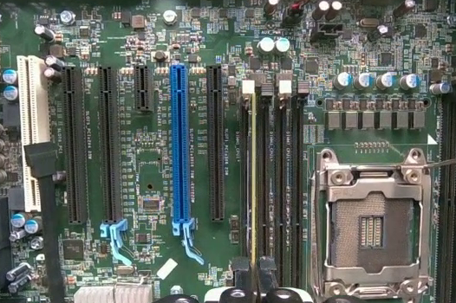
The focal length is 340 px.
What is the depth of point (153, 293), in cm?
21.0
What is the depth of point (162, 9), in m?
0.199
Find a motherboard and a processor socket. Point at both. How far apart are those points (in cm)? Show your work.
Motherboard: pixel (224, 128), depth ~ 20.5 cm
Processor socket: pixel (378, 203), depth ~ 21.0 cm
Offset in the image plane ~ 10.5 cm
Depth offset = 21.0 - 20.5 = 0.5 cm
Total distance = sqrt(offset in the image plane**2 + depth offset**2) = sqrt(10.5**2 + 0.5**2) = 10.5 cm
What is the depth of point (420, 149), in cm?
21.1
